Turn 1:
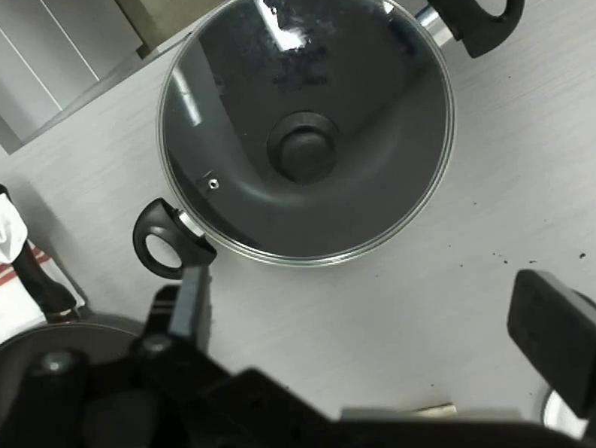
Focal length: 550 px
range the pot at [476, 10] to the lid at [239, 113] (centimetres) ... 20
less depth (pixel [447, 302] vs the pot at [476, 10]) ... pot at [476, 10]
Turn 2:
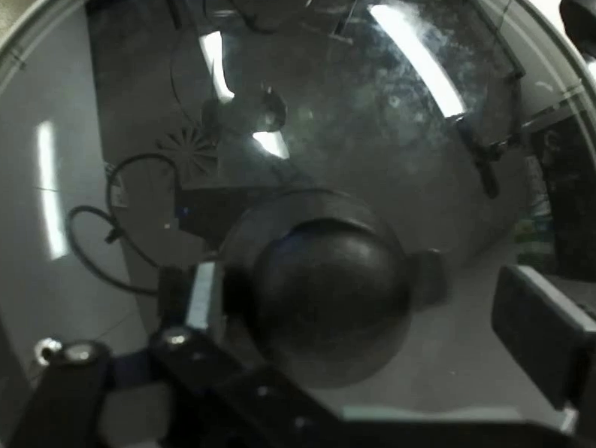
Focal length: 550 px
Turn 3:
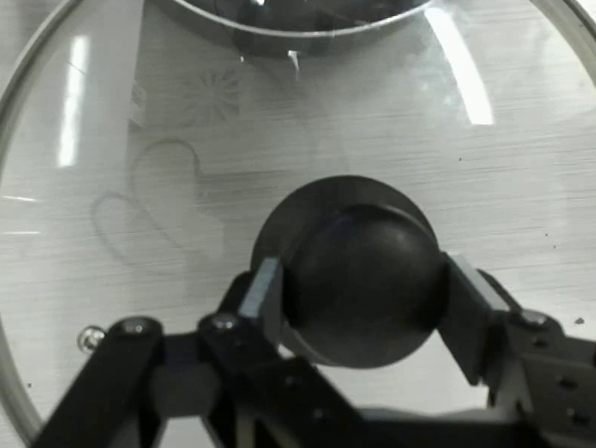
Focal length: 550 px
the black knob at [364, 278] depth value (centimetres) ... 15
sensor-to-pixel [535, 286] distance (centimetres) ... 40
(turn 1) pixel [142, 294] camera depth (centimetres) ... 66
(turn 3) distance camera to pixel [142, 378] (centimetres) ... 10
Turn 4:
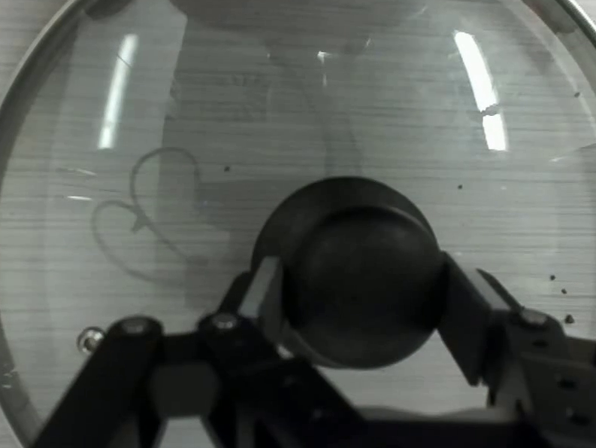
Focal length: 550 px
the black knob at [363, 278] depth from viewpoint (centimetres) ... 16
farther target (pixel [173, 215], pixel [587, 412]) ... pixel [173, 215]
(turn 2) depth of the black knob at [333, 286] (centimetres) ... 15
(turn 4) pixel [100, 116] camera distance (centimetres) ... 19
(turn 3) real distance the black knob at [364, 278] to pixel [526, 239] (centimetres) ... 28
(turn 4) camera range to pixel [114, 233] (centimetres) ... 19
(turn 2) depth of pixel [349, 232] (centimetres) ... 15
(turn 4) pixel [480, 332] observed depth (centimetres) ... 13
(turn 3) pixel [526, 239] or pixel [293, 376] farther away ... pixel [526, 239]
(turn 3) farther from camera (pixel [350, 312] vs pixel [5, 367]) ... pixel [5, 367]
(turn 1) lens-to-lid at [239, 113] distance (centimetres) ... 47
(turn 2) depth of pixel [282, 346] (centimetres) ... 15
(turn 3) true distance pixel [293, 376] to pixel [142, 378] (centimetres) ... 3
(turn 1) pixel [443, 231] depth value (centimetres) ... 63
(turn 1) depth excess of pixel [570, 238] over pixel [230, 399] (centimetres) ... 55
